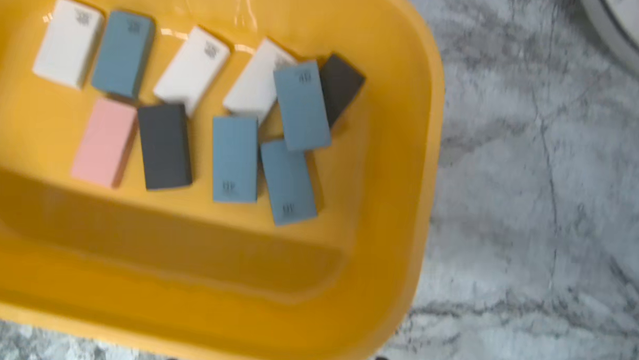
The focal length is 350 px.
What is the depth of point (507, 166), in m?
0.217
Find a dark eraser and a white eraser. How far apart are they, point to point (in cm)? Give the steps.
Dark eraser: at (162, 120), depth ≈ 19.5 cm
White eraser: at (75, 26), depth ≈ 20.5 cm
Difference across the image ≈ 7.5 cm
Depth difference = 20.5 − 19.5 = 1.0 cm
Distance = √(difference across the image² + depth difference²) = √(7.5² + 1.0²) = 7.6 cm
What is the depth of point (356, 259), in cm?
19.7
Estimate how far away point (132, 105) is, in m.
0.212
